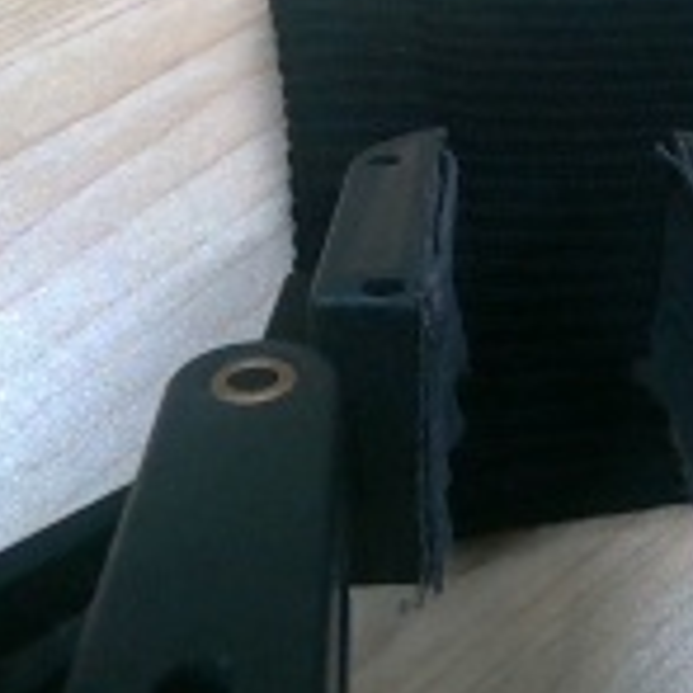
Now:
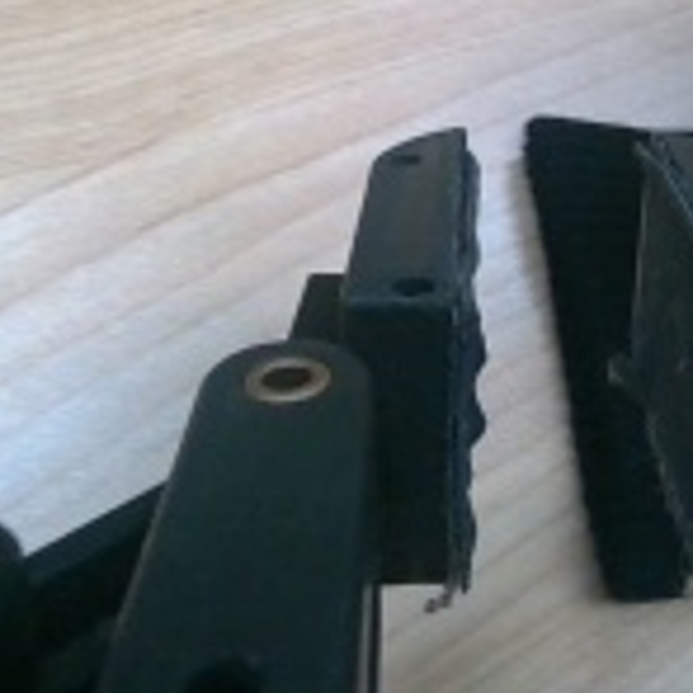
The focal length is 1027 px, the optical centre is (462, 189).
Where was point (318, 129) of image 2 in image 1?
[125, 59]
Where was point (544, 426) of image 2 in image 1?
hidden
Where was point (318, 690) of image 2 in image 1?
on the gripper
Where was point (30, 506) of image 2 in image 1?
out of view
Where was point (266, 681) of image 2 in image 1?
on the gripper
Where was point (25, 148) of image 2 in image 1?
out of view
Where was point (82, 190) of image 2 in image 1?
out of view
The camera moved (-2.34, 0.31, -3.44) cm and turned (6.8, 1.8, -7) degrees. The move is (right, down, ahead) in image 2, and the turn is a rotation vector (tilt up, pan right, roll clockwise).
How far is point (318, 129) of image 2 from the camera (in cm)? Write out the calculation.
Match in image 1: (125, 59)
Lens distortion: small
With the camera's turn undone = (125, 59) rotated by (-6.8, -1.8, 7) degrees = (104, 139)
Disparity in x = 104 - 318 = -214 px
Pixels from centre = 104 - 462 = -358 px
Depth = (focal length * move right - pixels from centre * move ahead) / disparity = (1027 * (-2.34) - (-358) * (-3.44)) / (-214) = (-2403.18 - 1231.52) / (-214) = -3634.7 / (-214) = 17.0 cm
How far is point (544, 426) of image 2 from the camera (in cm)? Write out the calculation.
Match in image 1: hidden, so can't triangulate
Depth by eye ≈ 14.6 cm
